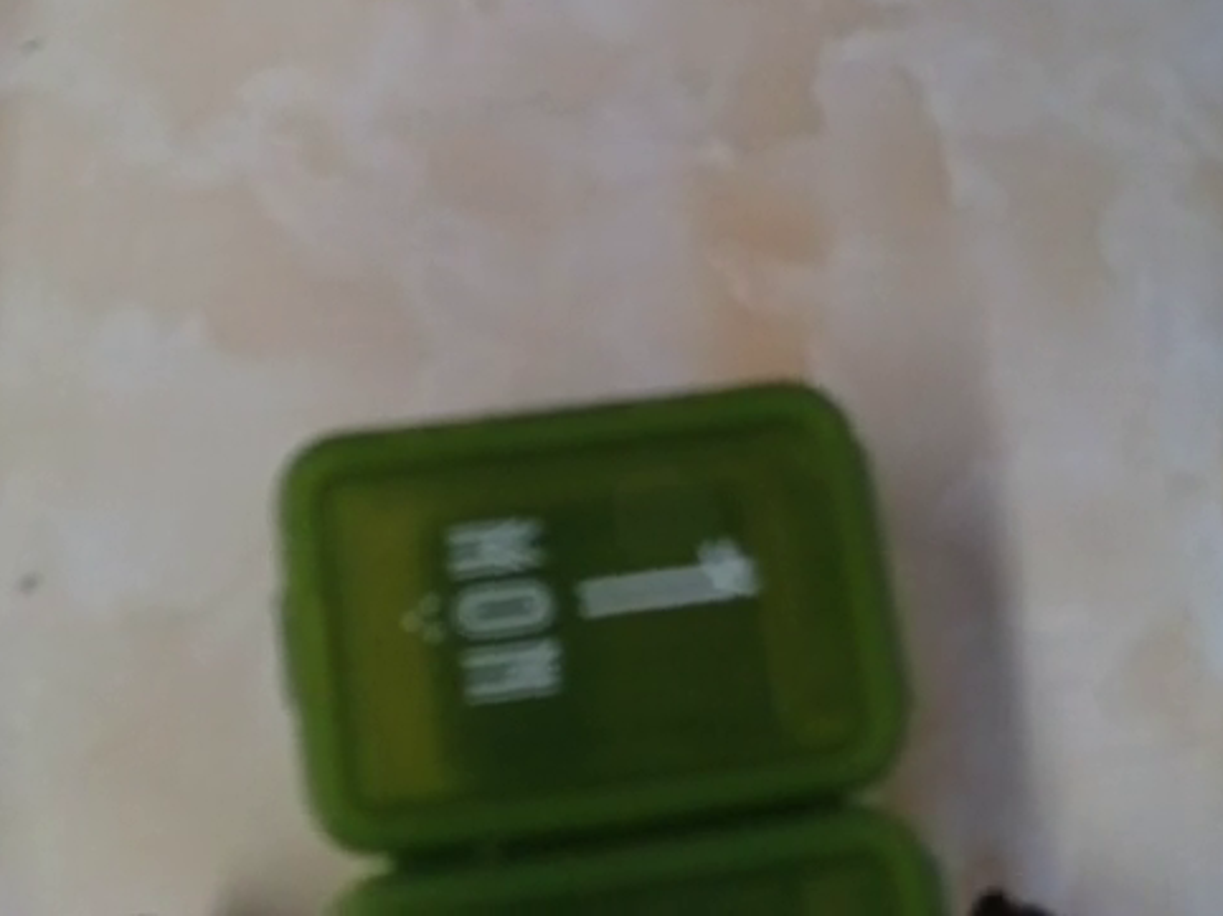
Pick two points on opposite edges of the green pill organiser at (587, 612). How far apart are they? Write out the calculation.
True span ≈ 4.0 cm
Opposite edges: (297, 714), (897, 644)
Span in pixels = √((897 − 297)² + (714 − 644)²) = 604 px
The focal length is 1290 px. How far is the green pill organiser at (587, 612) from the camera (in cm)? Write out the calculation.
Distance from the camera = focal length × true span / span in pixels = 1290 × 4.0 / 604 = 8.5 cm
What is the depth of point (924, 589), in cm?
10.9
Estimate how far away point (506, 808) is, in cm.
7.8
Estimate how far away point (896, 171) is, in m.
0.121
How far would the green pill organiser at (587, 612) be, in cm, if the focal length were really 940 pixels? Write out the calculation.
Distance from the camera = focal length × true span / span in pixels = 940 × 4.0 / 604 = 6.2 cm
